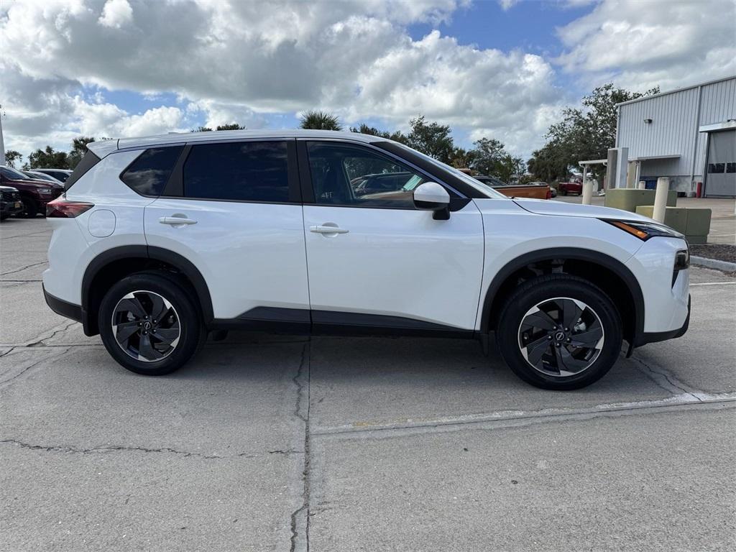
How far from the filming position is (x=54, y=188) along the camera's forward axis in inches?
758

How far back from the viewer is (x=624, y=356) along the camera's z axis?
14.7 feet

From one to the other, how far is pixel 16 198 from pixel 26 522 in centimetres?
1843

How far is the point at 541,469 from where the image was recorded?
2898mm

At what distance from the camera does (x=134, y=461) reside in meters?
3.03

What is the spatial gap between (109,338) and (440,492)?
2.80 metres

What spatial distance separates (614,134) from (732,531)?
53.1m

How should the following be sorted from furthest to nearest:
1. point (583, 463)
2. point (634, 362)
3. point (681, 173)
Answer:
point (681, 173) > point (634, 362) > point (583, 463)

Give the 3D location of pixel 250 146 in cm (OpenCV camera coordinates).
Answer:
(-86, -95, 411)

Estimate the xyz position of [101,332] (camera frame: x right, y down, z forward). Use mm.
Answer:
(-2010, 426, 4215)

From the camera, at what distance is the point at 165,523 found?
248 cm

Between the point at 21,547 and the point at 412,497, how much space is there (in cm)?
170

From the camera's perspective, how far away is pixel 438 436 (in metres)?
3.28

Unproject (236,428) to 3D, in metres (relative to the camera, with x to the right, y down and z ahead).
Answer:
(-0.81, 0.93, 3.43)

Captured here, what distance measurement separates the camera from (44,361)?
467 centimetres

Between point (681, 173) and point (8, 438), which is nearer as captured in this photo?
point (8, 438)

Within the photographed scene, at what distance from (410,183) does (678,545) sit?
2.55 m

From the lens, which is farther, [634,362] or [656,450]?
[634,362]

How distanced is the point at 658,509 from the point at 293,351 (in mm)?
3102

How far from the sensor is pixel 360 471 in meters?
2.91

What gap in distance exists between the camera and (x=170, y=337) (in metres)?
4.16

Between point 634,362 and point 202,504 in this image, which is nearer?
point 202,504

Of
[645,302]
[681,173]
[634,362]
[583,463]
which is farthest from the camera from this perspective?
[681,173]
